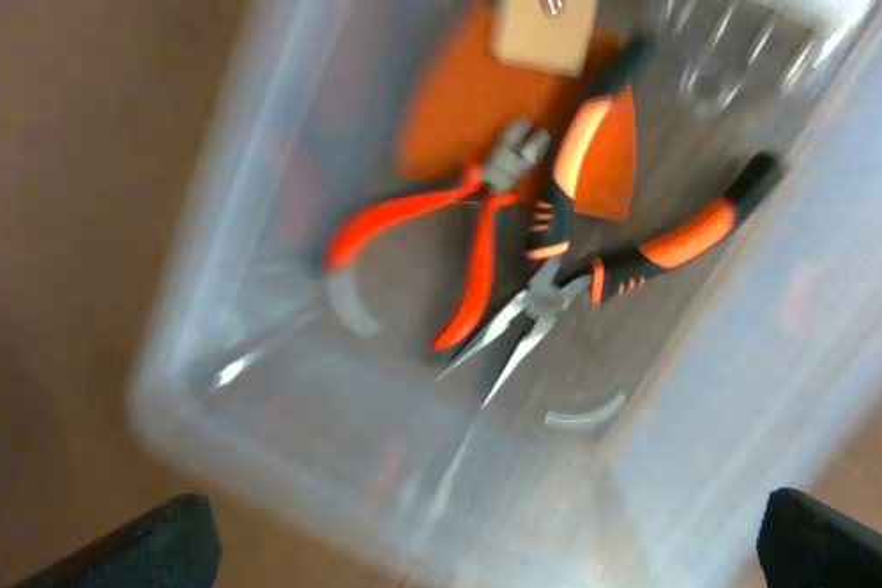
Hey, is the orange strip @ x=681, y=246 within 40 cm of your fingertips right now? Write 1 for yes and 0 for no.
1

how far left or right do the fingers have to go to be in line with the small pliers @ x=517, y=156
Give it in cm. A rough figure will do.
right by 1

wrist view, how much up or down to line the jaws with the small pliers @ x=517, y=156 in cm? A rough figure will do.
up by 3

